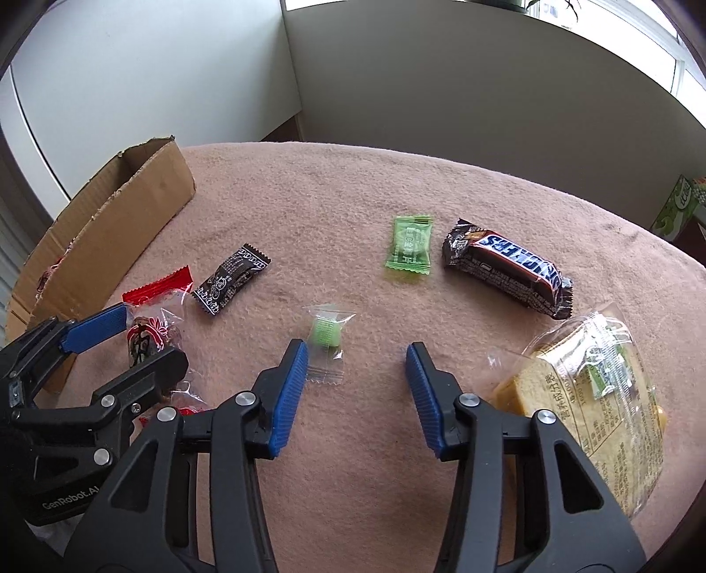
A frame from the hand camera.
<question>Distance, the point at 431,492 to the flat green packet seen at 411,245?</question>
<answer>13.2 cm</answer>
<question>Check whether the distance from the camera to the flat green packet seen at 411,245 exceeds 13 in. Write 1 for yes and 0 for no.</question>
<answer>0</answer>
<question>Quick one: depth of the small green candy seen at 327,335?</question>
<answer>13.5 cm</answer>
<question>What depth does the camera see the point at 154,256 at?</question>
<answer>18.5 cm</answer>
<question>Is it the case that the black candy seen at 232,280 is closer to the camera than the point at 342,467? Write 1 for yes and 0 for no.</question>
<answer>0</answer>
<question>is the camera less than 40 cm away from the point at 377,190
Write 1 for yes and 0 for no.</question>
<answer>1</answer>
